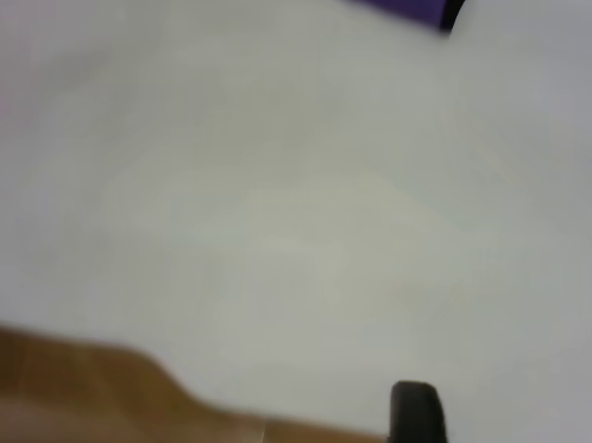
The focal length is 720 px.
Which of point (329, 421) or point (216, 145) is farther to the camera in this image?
point (216, 145)

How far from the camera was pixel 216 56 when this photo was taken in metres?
0.502

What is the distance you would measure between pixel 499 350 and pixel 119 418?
23.2 cm

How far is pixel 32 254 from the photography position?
46.5 centimetres

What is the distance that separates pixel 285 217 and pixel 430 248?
9.5cm

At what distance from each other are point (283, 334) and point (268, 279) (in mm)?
36

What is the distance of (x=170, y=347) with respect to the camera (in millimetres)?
445

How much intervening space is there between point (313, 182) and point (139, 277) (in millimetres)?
127

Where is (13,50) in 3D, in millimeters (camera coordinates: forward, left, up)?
(507, 193, 117)

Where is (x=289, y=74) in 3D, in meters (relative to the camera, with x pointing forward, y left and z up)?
(0.496, 0.004, 0.101)

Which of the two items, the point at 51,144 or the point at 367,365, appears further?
the point at 51,144

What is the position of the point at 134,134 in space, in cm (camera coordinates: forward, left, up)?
(48.7, 10.7, 5.8)

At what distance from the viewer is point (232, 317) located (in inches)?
17.70

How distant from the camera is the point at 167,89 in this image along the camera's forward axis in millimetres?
495

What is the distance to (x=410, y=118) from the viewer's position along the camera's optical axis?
0.485 m

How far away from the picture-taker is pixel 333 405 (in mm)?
432

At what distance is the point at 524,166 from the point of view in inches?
18.63

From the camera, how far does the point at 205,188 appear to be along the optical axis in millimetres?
475

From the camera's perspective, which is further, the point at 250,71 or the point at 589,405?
the point at 250,71

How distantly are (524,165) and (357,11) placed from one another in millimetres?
158

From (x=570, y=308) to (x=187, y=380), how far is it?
0.239 metres
